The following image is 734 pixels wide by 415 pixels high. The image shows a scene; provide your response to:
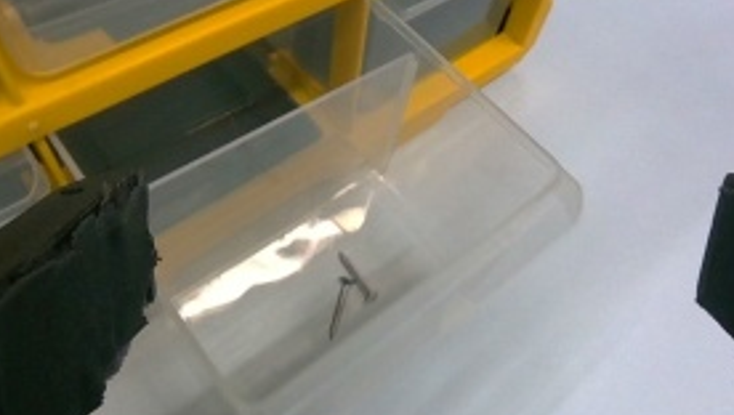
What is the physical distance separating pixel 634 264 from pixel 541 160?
0.444 ft

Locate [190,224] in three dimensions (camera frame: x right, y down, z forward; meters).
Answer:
(-0.057, 0.005, 0.189)

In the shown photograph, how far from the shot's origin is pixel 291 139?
7.48 inches

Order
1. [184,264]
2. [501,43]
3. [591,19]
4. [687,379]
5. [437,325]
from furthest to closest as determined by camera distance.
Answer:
[591,19]
[501,43]
[687,379]
[184,264]
[437,325]

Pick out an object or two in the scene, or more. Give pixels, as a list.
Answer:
- clear plastic drawer (368,254)

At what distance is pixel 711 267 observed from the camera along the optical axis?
0.087m

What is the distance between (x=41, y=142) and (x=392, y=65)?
0.110 meters

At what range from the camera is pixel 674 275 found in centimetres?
28.2

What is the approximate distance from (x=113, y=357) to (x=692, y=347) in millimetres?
262

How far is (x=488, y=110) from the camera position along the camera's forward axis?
189 mm

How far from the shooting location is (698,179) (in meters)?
0.316

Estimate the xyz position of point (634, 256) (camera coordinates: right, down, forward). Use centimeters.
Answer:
(13.2, 2.4, 28.5)

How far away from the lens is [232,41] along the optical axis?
175mm

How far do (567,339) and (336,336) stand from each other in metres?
0.102

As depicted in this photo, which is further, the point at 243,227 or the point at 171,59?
the point at 243,227

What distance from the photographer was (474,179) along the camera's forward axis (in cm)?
22.0

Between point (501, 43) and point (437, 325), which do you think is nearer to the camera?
point (437, 325)

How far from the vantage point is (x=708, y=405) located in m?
0.250
